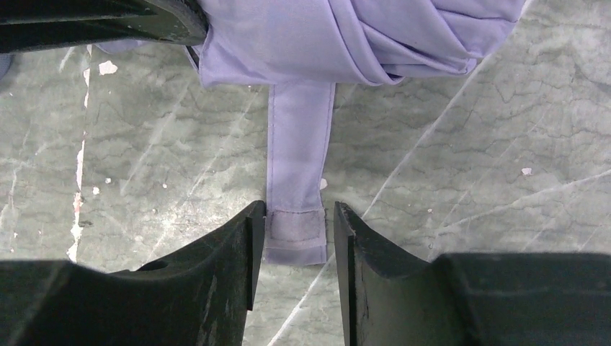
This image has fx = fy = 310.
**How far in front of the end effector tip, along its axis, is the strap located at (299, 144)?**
1.9 centimetres

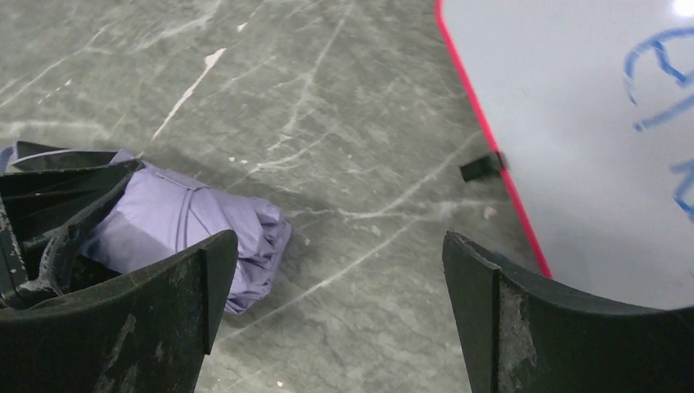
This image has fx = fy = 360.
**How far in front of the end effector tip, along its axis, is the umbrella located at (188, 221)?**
4.9 centimetres

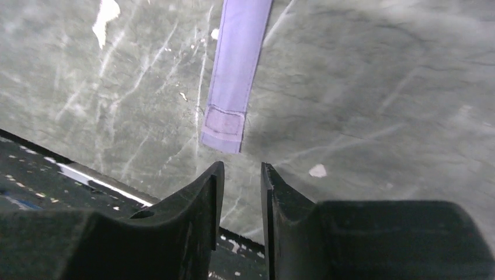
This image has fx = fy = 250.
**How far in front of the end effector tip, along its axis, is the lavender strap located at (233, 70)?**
5.3 centimetres

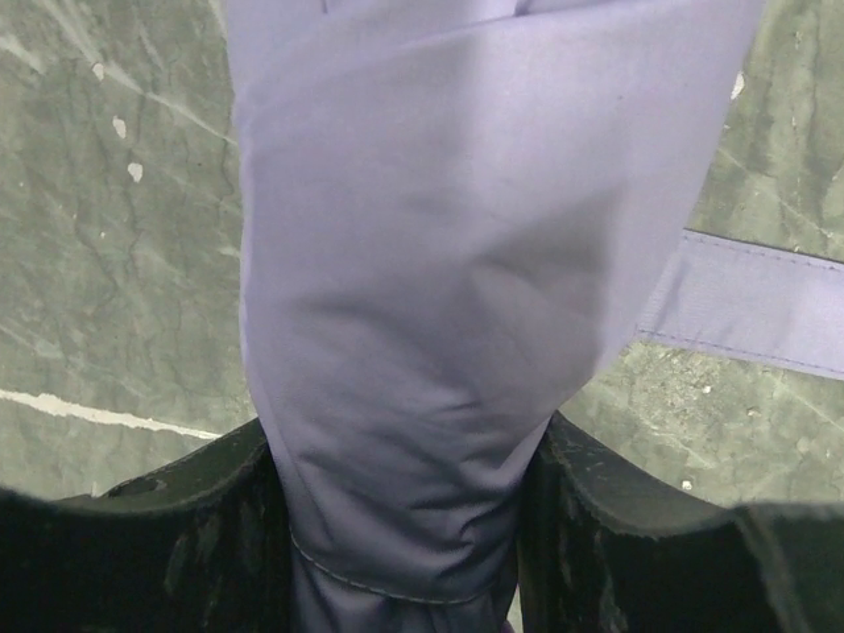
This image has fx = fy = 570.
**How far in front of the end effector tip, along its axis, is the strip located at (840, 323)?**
1.1 centimetres

